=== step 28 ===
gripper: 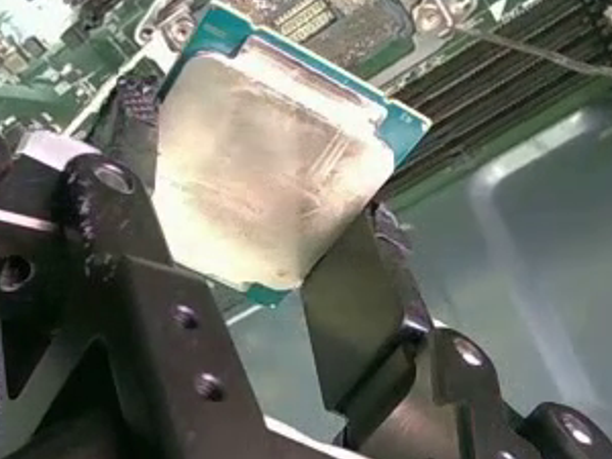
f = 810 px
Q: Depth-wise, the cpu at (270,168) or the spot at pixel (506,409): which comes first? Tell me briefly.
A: It's the spot at pixel (506,409).
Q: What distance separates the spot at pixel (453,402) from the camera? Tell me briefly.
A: Depth: 108 millimetres.
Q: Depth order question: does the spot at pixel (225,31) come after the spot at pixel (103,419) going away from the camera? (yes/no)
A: yes
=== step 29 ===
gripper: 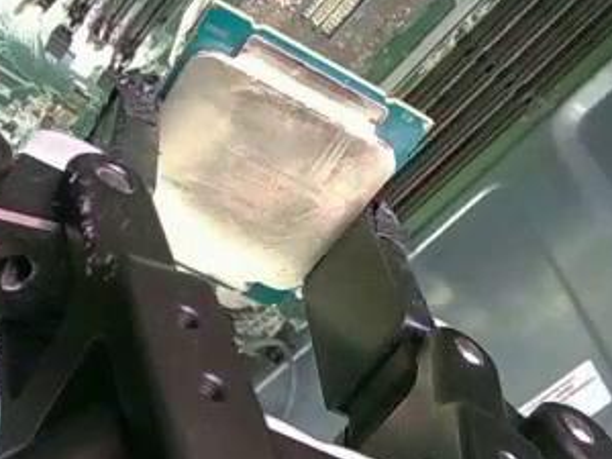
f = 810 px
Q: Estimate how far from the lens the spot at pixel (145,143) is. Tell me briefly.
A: The camera is 130 millimetres from the spot at pixel (145,143).
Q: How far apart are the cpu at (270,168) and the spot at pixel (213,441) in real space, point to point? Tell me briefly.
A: About 78 millimetres, straight-line.
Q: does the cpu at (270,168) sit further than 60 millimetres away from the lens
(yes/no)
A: yes
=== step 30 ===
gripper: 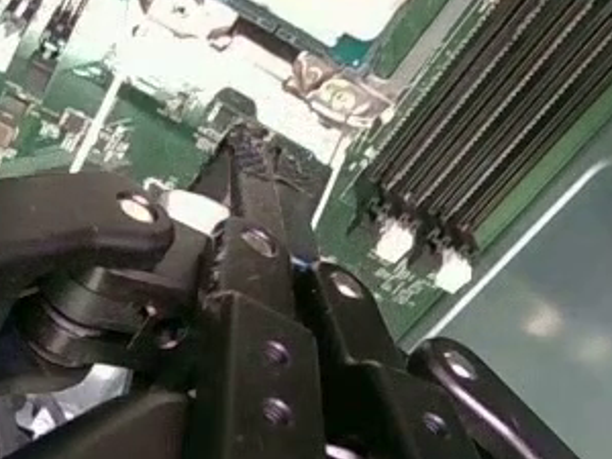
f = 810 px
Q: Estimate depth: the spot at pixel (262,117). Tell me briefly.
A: I'd say 210 millimetres.
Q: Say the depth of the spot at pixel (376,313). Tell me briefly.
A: 131 millimetres, roughly.
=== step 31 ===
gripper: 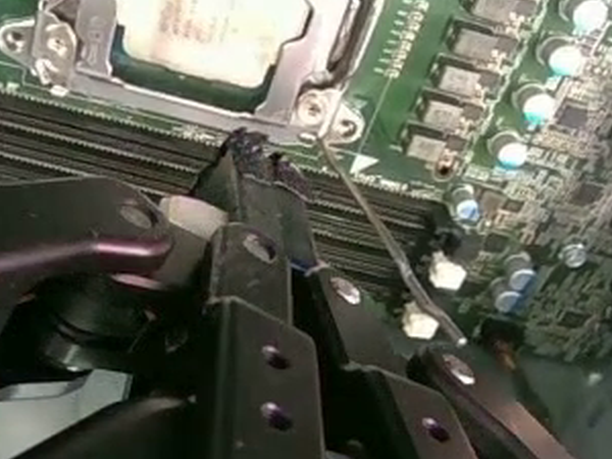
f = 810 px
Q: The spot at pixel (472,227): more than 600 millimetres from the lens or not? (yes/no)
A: no
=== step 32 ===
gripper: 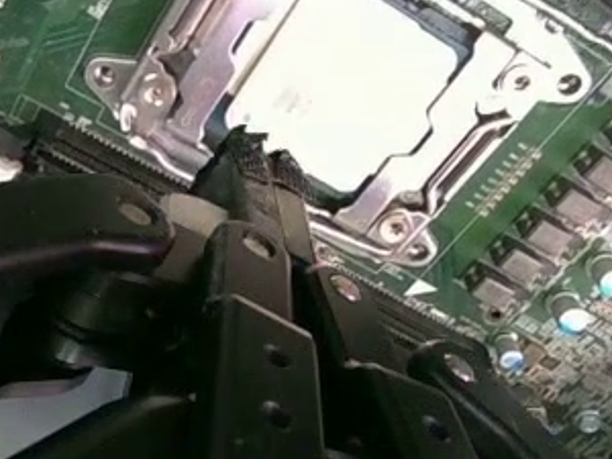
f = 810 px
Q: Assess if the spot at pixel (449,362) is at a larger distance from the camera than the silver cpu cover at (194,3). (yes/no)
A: no
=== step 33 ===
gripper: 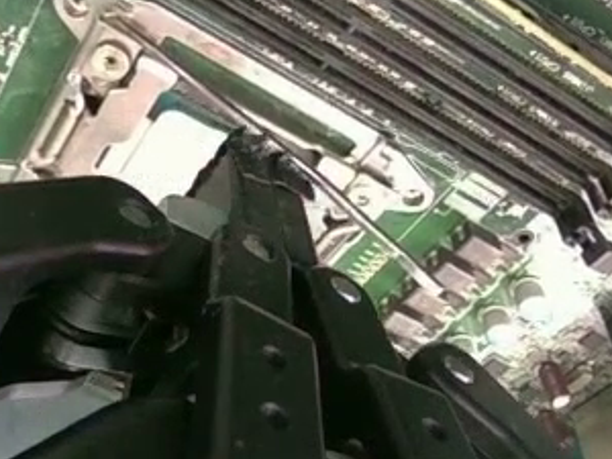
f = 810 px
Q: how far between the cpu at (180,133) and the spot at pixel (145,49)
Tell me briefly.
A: About 22 millimetres apart.
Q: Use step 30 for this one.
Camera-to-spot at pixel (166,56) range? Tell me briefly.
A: I'd say 201 millimetres.
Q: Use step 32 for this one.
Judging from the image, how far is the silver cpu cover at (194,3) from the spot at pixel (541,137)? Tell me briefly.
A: Roughly 90 millimetres in a straight line.
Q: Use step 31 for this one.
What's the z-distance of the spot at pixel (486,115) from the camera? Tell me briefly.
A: The depth is 232 millimetres.
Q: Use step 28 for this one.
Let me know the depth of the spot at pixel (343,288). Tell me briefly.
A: Roughly 147 millimetres from the viewpoint.
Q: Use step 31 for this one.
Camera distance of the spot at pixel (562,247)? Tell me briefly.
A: Close to 260 millimetres.
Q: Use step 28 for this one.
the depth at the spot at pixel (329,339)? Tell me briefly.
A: Around 143 millimetres.
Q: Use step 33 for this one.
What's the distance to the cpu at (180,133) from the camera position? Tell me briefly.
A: The cpu at (180,133) sits about 188 millimetres away.
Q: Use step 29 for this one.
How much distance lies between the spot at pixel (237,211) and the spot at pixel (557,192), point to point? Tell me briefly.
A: It's about 172 millimetres.
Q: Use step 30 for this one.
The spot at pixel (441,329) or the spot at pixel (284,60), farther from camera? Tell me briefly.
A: Farther: the spot at pixel (441,329)
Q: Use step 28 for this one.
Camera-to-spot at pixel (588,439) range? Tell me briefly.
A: Close to 117 millimetres.
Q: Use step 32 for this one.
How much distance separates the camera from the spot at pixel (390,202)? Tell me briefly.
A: 208 millimetres from the camera.
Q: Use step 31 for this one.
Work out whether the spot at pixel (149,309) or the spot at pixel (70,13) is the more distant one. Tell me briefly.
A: That's the spot at pixel (70,13).
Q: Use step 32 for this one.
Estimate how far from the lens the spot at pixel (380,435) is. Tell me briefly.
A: Looks like 94 millimetres.
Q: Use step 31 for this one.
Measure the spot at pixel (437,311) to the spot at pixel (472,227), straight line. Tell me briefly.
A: Estimated: 27 millimetres.
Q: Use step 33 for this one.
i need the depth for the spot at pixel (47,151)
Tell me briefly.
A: About 192 millimetres.
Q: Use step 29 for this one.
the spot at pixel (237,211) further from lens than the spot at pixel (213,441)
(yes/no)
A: yes
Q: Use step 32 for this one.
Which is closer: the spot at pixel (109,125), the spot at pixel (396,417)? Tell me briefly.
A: Closer: the spot at pixel (396,417)
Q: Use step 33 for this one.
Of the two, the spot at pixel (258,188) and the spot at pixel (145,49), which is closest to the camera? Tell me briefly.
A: The spot at pixel (258,188) is nearer.
